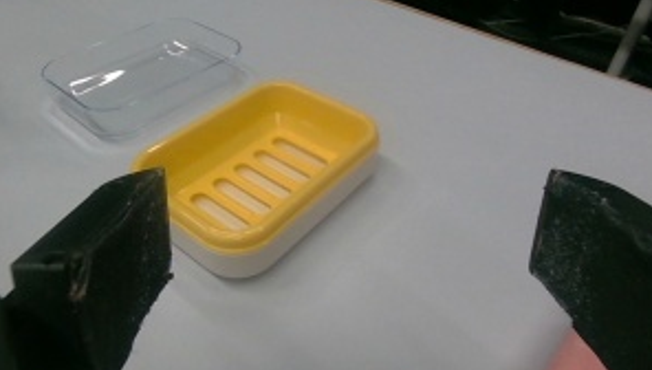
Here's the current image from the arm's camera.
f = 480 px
From where this photo was taken, how far away is the spot at (547, 80), in centimeters? approximately 40.0 cm
What's the camera's distance to the spot at (642, 100), in centimeters? approximately 38.0 cm
How far apart, point to point, are the spot at (642, 100) and the spot at (556, 311), in centimeters? approximately 23.4 cm
I want the one farther from the camera, the spot at (230, 86) or the spot at (556, 311). the spot at (230, 86)
In this picture, how far from the camera is the spot at (386, 298), in centimeters? approximately 23.9 cm
How far is the spot at (611, 247) from where the picture was taken, in centimeters? approximately 7.8 cm
I want to know how far the spot at (547, 80) is from the spot at (230, 86). Report lengths in centimeters. approximately 26.0 cm
What depth would a depth sensor at the camera report for the spot at (214, 263), in centimeters? approximately 22.8 cm
